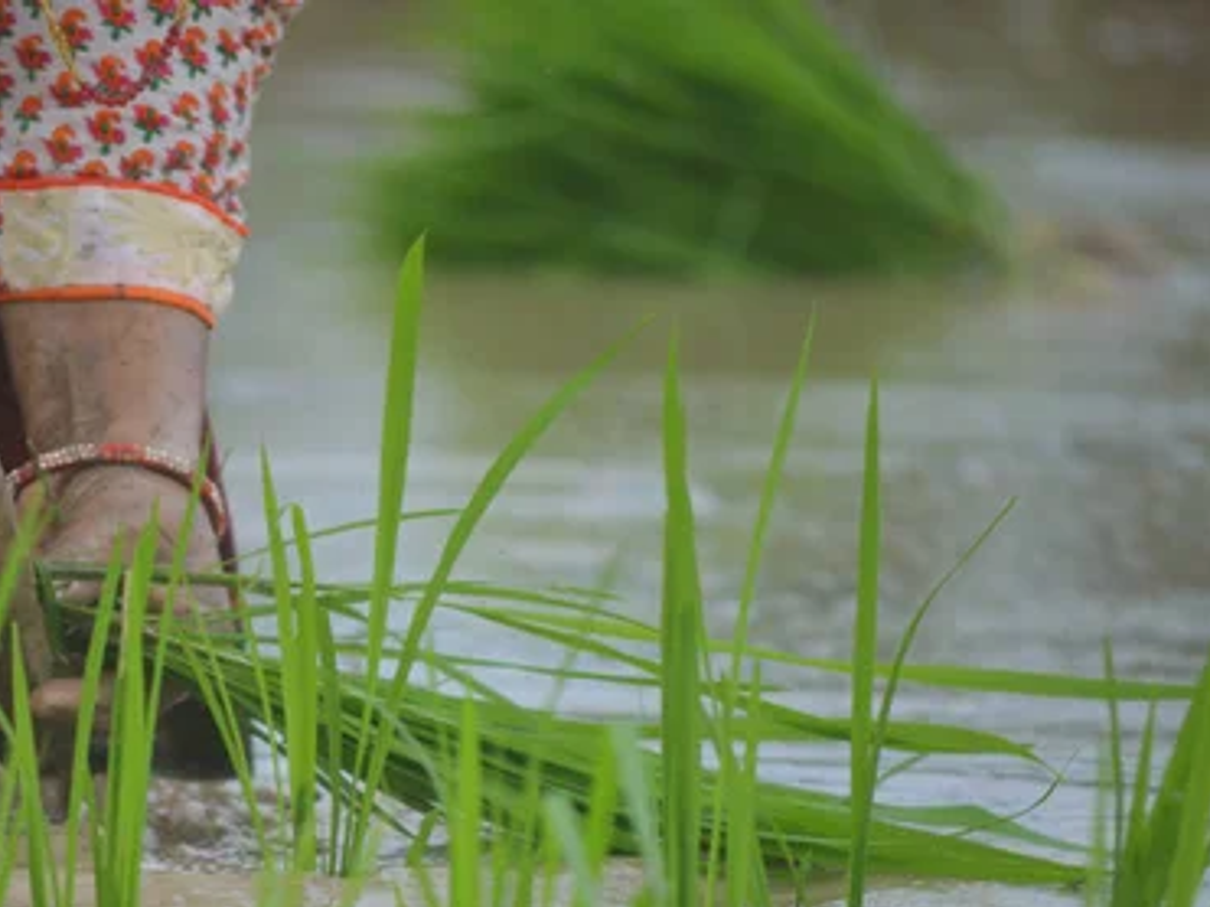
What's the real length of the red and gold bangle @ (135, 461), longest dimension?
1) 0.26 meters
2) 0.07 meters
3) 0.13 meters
2)

